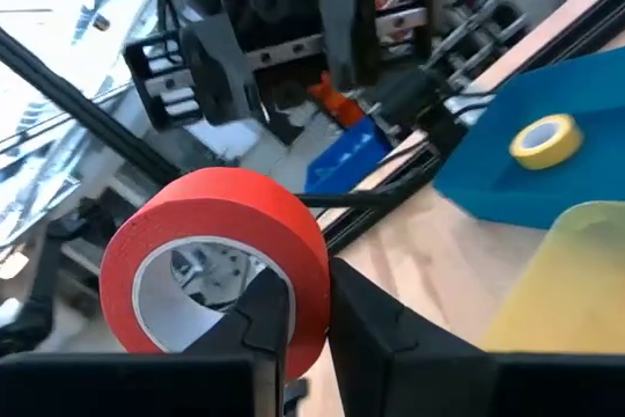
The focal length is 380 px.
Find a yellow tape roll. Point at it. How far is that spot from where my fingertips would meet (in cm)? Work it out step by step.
Where the fingertips would meet: at (303, 275), depth ≈ 10.9 cm
Yellow tape roll: at (545, 137), depth ≈ 41.5 cm
Ahead = object depth - fingertip depth = 41.5 - 10.9 = 30.6 cm
Right of the fingertips ≈ 30.0 cm
Down from the fingertips ≈ -10.1 cm
Total distance = sqrt(ahead^2 + right^2 + down^2) = sqrt(30.6^2 + 30.0^2 + (-10.1)^2) = 44.0 cm
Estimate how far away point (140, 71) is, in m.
0.229
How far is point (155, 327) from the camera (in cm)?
9.8
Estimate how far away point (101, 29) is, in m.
4.120
